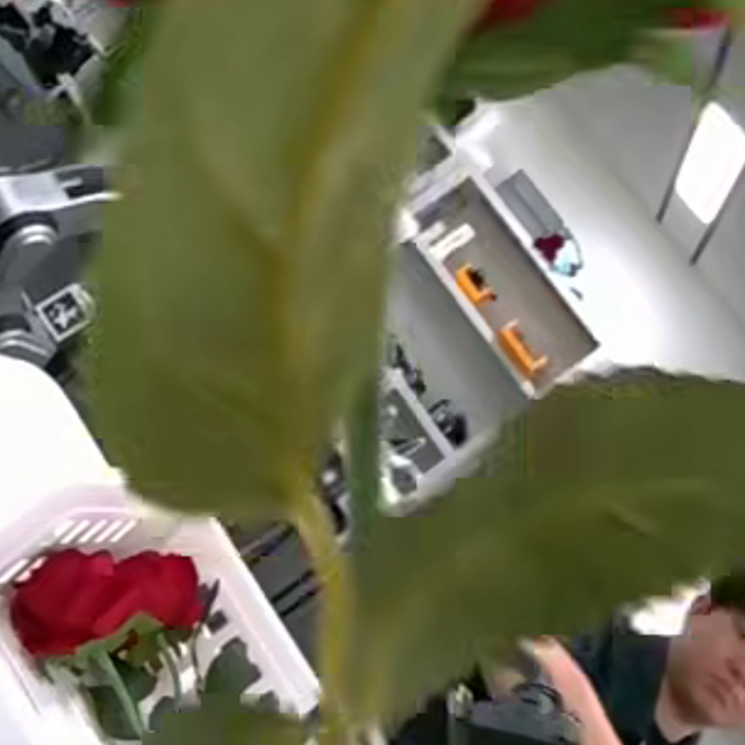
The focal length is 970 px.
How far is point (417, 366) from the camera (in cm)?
596.7
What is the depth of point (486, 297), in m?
5.912
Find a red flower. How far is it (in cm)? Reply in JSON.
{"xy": [67, 601], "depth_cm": 61.7}
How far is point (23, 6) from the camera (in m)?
1.935
